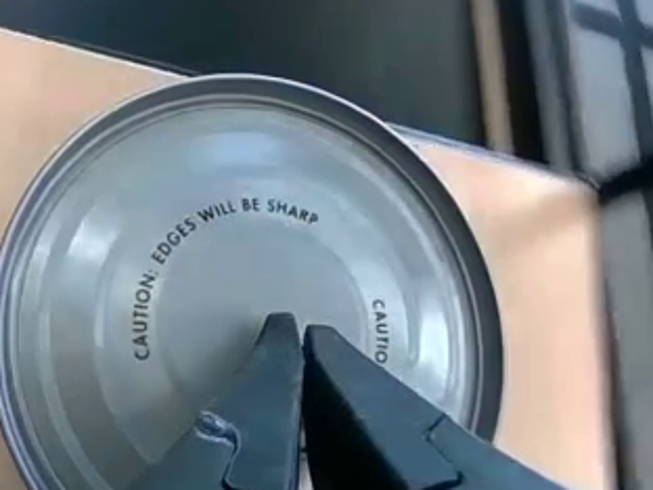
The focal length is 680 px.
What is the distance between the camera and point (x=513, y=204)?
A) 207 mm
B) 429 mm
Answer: A)
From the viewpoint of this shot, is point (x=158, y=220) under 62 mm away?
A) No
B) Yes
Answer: A)
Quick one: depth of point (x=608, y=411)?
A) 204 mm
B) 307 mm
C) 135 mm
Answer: A)
